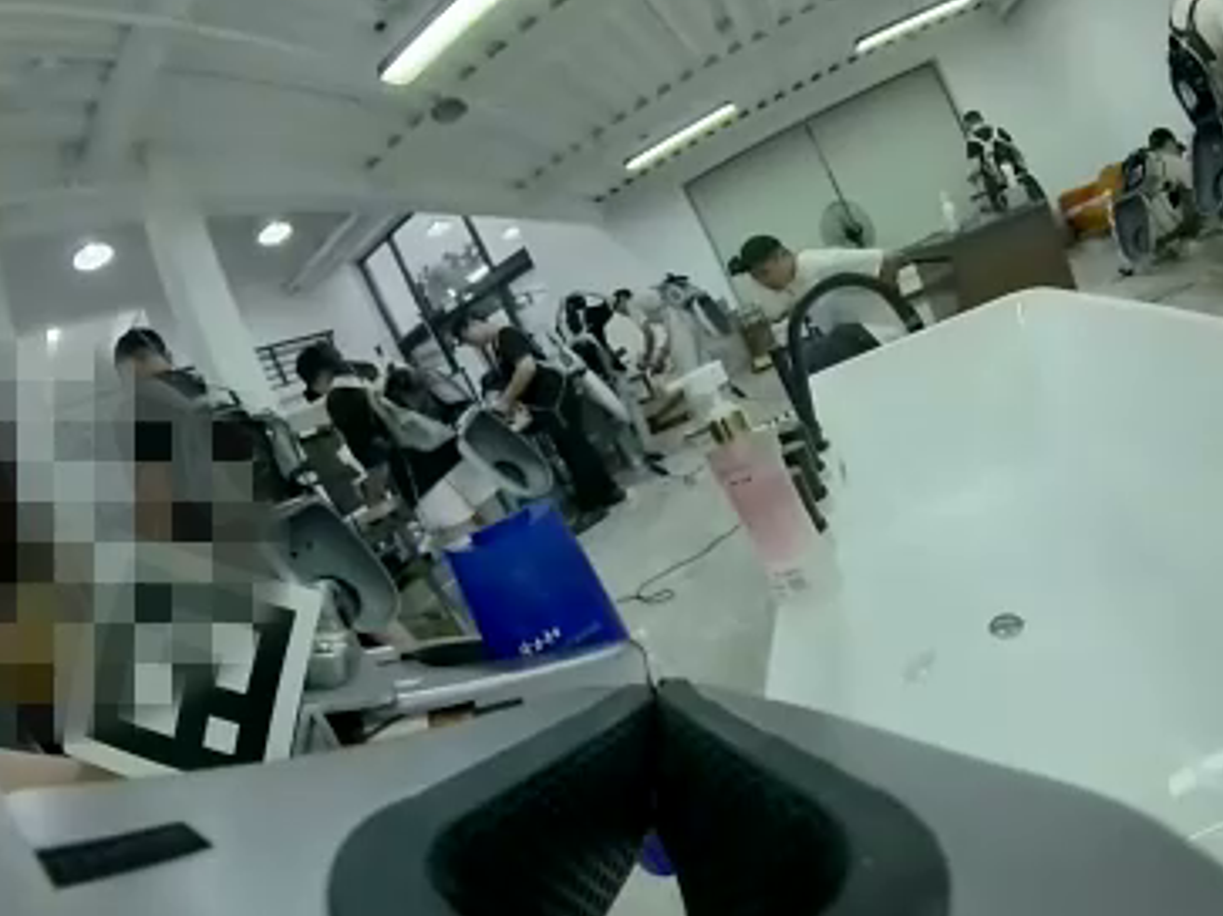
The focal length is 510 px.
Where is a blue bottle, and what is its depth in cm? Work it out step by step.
Pixel: (530, 580)
Opposite edges: (476, 622), (590, 565)
Size in pixels = √((590 − 476)² + (622 − 565)²) = 127 px
Physical size ≈ 5.2 cm
Distance from the camera = focal length × physical size / size in pixels = 510 × 5.2 / 127 = 20.9 cm
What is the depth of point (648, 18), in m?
2.858
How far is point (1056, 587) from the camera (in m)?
0.840
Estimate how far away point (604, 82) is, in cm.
345.0
